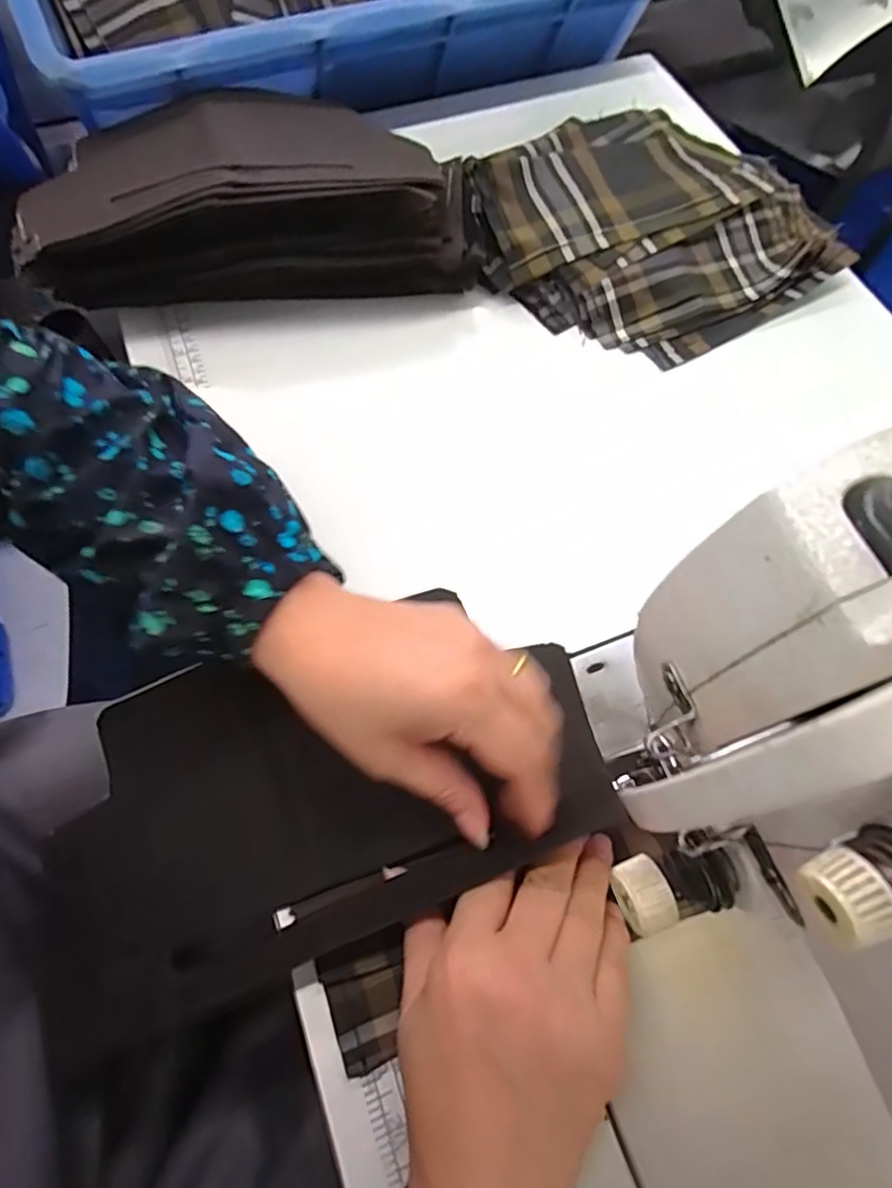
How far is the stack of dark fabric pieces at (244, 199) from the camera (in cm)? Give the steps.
Opposite edges: (17, 205), (460, 188)
Actual size ≈ 32.0 cm
Size in pixels = sqrt((460 - 17)^2 + (205 - 188)^2) = 443 px
Focal length ≈ 610 px
Depth = focal length * actual size / size in pixels = 610 * 32.0 / 443 = 44.1 cm
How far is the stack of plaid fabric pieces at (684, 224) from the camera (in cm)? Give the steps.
Opposite edges: (473, 249), (851, 249)
Actual size ≈ 28.6 cm
Size in pixels = 851 - 473 = 378 px
Depth = focal length * actual size / size in pixels = 610 * 28.6 / 378 = 46.2 cm
